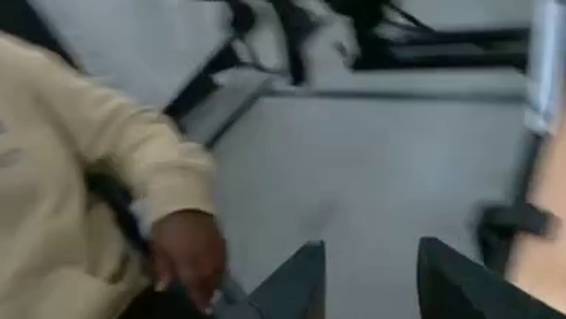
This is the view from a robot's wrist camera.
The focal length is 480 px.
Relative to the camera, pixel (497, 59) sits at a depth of 549 mm.
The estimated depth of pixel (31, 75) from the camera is 586 mm.
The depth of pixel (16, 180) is 529 mm.
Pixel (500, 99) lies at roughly 540 mm from the camera.
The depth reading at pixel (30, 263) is 512 mm.
